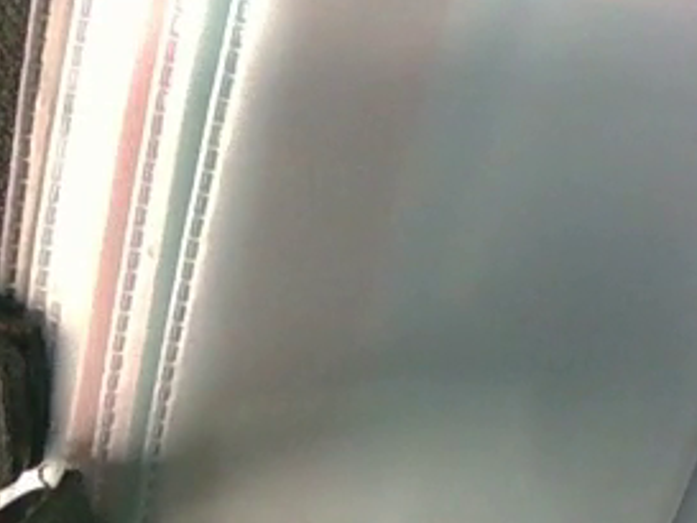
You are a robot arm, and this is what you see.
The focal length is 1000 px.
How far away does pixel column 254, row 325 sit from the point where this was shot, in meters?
0.09 m
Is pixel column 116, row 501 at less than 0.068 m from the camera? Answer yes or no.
no
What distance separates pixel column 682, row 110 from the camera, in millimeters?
83 mm
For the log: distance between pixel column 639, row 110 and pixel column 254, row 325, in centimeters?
4 cm
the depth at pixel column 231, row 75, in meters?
0.08 m
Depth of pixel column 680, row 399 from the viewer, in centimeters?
10 cm
